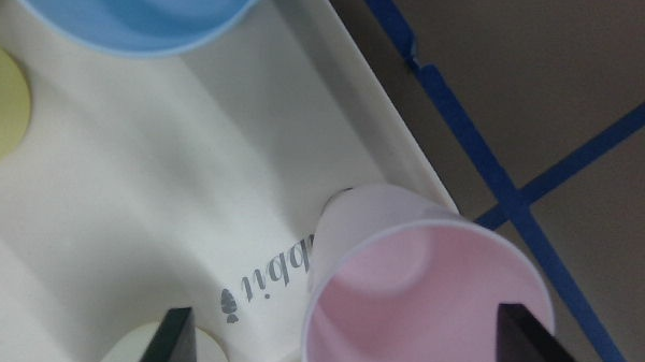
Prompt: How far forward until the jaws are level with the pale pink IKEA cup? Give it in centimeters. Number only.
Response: 7.0

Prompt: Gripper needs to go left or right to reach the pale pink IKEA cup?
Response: right

